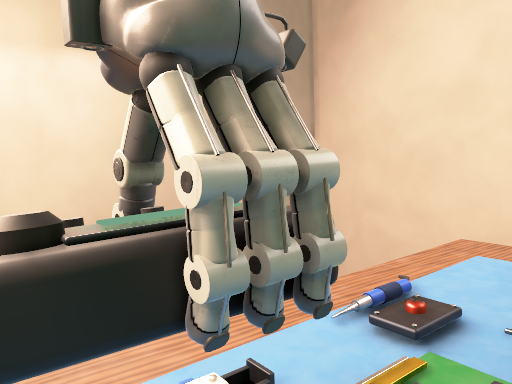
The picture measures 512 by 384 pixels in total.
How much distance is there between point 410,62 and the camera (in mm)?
2588

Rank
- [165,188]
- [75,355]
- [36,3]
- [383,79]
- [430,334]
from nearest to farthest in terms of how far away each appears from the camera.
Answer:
[75,355] < [430,334] < [36,3] < [165,188] < [383,79]

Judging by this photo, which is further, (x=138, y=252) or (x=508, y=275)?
(x=508, y=275)

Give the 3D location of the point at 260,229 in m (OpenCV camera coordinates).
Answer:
(0.002, 0.017, 0.191)

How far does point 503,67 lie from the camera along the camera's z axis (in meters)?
2.173

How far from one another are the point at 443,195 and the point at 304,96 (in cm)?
128.2

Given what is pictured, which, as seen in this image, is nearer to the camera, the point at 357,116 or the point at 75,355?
the point at 75,355

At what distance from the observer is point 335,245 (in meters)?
0.210

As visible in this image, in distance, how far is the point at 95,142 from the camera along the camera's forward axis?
7.478ft

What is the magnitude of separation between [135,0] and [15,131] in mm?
2170

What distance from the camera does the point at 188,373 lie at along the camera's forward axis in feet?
1.873

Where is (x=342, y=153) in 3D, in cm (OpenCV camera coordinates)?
(64.3, -28.6, 308.7)

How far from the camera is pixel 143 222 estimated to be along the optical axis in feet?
0.708

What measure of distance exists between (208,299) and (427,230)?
2667 mm

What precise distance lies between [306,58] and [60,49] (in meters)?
1.772

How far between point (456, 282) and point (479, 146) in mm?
1672

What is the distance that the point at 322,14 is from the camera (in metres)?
3.123

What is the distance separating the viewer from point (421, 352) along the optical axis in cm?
60.6

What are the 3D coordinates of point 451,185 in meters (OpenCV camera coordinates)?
(1.152, -0.038, 2.449)

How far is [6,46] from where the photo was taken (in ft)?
6.570

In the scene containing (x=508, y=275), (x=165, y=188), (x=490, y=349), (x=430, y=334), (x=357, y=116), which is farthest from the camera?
(x=357, y=116)

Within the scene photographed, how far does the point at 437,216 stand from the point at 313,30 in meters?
1.687

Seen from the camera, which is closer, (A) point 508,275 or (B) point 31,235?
(B) point 31,235
